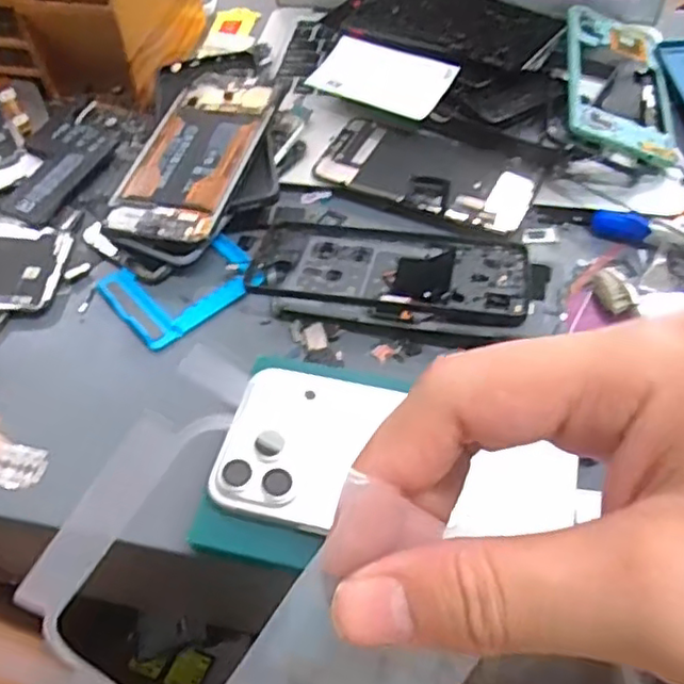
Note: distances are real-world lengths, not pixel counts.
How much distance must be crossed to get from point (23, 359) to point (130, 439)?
3.11 inches

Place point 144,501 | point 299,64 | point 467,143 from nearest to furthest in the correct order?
point 144,501 < point 467,143 < point 299,64

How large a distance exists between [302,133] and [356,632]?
0.401 meters

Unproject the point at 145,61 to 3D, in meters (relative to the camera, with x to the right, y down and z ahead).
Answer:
(-0.147, -0.211, 0.516)

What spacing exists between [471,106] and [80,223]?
0.918 feet

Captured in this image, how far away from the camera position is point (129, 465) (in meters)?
0.396

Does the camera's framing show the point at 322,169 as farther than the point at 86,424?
Yes

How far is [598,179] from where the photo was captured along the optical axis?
45.7 cm

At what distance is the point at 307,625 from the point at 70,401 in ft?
0.921

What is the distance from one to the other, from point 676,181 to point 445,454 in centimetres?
37.9

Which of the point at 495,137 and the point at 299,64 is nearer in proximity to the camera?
the point at 495,137

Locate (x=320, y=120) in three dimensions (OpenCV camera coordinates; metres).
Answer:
(-0.016, -0.161, 0.500)

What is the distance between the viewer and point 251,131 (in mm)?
455

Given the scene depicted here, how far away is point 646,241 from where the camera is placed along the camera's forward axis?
422 millimetres

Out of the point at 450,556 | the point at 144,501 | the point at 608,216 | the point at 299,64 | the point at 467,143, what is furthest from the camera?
the point at 299,64

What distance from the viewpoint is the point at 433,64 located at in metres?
0.495

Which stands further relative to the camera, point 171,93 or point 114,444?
point 171,93

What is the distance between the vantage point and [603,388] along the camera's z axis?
0.453 ft

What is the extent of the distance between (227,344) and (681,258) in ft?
0.918

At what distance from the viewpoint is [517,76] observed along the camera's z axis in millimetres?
481

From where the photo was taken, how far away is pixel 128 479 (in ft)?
1.294

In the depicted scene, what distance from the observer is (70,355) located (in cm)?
40.5

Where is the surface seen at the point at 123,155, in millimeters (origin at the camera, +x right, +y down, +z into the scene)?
(-157, -134, 492)
